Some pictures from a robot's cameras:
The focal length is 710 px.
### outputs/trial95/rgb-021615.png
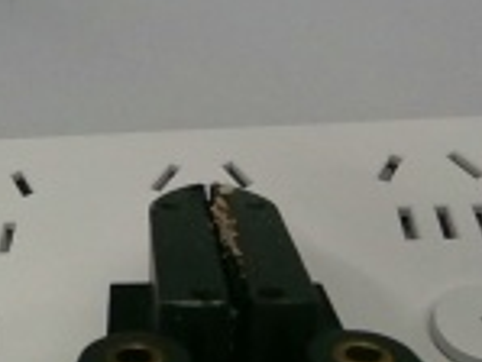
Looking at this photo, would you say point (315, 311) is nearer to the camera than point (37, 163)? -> yes
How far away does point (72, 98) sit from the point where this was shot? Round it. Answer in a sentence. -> Point (72, 98) sits about 8 in away.
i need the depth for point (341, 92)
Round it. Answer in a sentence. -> The depth is 8 in.
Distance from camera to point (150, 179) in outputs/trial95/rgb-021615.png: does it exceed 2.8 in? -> yes
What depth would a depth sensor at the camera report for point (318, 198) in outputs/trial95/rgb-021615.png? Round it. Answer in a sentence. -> Point (318, 198) in outputs/trial95/rgb-021615.png sits about 5 in away.
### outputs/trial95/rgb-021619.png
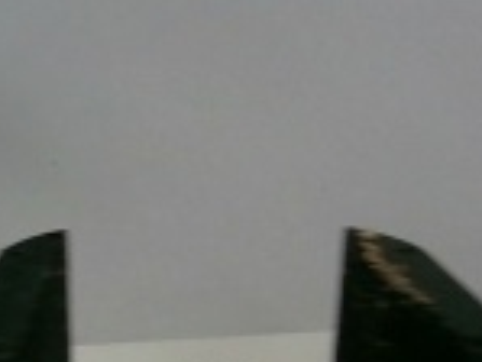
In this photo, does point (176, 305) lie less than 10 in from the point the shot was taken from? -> yes
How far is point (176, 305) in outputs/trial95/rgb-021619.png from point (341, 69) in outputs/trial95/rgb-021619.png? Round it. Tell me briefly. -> Somewhere around 5 in.
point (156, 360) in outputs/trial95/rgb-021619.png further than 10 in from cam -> no
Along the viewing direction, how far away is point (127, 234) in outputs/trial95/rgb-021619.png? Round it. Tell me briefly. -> 9 in, roughly.
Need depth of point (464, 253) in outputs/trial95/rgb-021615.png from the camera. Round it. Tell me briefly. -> Around 5 in.
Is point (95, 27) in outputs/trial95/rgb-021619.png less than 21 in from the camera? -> yes
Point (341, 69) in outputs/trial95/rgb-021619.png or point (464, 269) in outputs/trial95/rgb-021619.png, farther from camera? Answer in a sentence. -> The farther one is point (341, 69) in outputs/trial95/rgb-021619.png.
